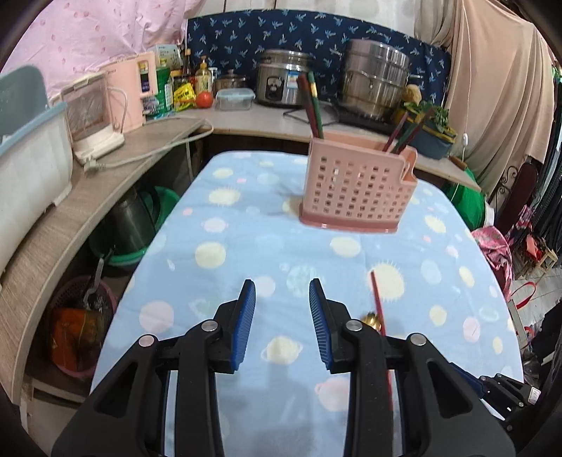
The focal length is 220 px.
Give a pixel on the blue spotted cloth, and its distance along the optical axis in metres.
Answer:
(246, 246), 0.315 metres

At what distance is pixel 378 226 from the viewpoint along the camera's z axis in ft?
1.160

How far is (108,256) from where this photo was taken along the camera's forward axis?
41.4cm

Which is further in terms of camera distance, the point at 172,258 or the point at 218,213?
the point at 218,213

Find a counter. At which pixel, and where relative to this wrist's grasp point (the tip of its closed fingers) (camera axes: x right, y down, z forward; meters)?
[141,148], offset (-0.330, -0.222, 0.273)

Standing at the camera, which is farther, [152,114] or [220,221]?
[152,114]

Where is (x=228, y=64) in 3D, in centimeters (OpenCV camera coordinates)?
(-29.2, -90.0, 91.4)

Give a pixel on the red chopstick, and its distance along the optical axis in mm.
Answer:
(378, 302), 259 mm

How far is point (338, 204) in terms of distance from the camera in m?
0.332

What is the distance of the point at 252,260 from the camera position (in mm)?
298

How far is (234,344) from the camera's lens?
71 mm

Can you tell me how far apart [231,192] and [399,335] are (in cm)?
37.6

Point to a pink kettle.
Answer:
(130, 95)

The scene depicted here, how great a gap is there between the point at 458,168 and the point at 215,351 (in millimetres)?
1044

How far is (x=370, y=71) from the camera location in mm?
584

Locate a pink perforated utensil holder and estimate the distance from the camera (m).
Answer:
[358, 186], 0.302 m

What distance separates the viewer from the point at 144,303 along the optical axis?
22.5cm

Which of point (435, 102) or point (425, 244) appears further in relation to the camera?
point (435, 102)

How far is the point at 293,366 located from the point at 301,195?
310mm

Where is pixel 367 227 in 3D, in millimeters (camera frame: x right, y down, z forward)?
(148, 0, 355)

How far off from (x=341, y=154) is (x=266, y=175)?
22.9 cm

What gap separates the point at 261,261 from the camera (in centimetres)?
29.8

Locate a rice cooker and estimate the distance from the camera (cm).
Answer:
[281, 81], 70.8 cm
